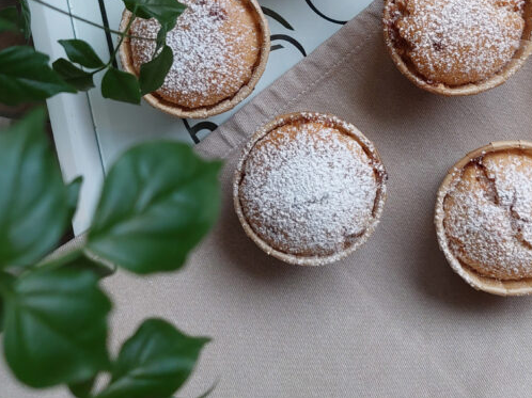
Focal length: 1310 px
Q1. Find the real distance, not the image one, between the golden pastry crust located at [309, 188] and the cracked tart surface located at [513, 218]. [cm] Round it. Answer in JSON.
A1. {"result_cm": 9}

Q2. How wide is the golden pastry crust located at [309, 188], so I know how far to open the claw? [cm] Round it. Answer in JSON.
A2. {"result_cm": 6}

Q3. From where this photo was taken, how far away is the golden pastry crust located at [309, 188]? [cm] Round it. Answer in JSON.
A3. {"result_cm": 54}

